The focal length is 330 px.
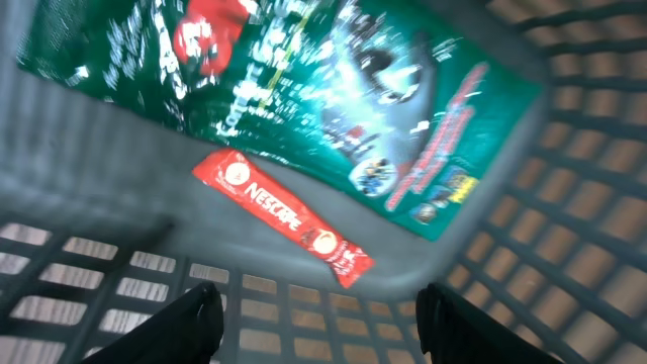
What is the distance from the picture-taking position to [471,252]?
0.273 meters

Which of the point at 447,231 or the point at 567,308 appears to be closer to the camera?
the point at 567,308

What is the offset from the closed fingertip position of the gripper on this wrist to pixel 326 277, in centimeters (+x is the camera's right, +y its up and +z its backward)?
(0.2, -4.3, -17.0)

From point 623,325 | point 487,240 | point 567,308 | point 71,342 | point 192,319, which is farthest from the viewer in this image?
point 487,240

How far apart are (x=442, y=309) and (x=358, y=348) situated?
167 mm

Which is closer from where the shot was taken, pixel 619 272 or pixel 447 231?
pixel 619 272

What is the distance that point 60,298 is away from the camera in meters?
0.165

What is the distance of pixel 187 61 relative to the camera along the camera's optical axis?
0.586 feet

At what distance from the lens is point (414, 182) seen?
9.25 inches

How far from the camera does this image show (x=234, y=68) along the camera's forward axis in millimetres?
186

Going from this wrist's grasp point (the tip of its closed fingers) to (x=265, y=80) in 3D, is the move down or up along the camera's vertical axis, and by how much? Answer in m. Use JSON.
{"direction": "up", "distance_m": 0.093}

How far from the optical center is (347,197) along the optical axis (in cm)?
24.6

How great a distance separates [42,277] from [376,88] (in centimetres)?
21.3

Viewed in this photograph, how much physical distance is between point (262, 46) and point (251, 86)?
0.023 metres

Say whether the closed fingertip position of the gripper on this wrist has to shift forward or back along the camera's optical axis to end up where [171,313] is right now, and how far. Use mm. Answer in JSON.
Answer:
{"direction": "back", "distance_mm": 23}

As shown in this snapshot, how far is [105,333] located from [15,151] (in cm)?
11.9

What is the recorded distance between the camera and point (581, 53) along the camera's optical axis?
202mm

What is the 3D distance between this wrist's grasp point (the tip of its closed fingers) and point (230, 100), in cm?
13.7

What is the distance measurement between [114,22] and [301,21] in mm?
96

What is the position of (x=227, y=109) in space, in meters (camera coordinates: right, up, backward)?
(-0.057, 0.043, -0.192)

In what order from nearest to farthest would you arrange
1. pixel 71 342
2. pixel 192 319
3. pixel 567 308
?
pixel 192 319 → pixel 71 342 → pixel 567 308

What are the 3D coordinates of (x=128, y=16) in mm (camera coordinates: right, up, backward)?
(-100, 85, -165)

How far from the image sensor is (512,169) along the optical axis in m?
0.259

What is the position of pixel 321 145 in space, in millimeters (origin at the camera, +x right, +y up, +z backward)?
(-2, 24, -213)

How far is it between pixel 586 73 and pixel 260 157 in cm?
21.9

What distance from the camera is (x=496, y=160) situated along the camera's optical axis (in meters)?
0.260

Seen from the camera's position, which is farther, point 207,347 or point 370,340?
point 370,340
